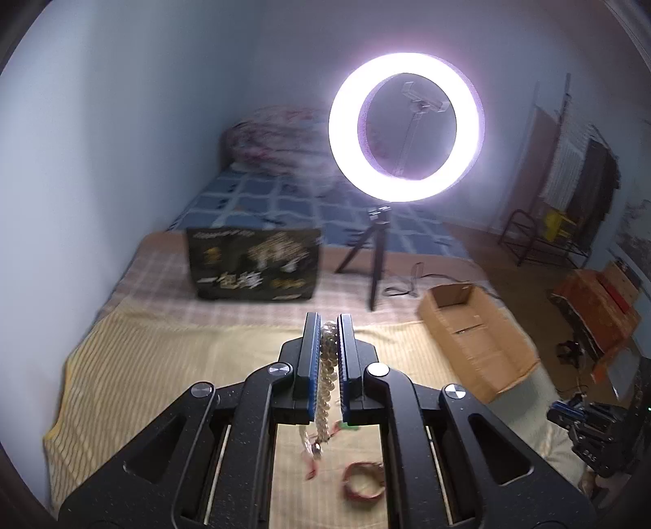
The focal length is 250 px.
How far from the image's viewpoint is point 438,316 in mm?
417

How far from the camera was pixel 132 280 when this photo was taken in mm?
411

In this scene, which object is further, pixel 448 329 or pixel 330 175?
pixel 330 175

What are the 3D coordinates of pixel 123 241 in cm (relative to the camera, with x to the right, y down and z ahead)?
(-44.6, -3.5, 41.8)

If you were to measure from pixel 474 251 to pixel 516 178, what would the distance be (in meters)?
0.936

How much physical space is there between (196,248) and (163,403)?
25.4cm

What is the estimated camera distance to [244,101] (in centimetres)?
121.9

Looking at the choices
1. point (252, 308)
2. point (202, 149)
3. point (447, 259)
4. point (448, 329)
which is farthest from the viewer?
point (202, 149)

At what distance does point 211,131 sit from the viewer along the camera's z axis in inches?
33.25

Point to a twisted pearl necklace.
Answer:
[326,379]

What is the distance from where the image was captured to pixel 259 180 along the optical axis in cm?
103.6

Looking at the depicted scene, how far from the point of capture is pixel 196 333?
1.182ft

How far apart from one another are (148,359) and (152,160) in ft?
1.547

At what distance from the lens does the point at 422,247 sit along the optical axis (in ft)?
2.592

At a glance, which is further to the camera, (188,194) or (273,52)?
(273,52)

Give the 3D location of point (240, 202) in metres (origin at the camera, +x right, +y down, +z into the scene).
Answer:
(-0.305, -0.197, 0.838)

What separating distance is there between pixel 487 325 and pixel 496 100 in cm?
188.3

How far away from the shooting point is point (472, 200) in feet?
6.110
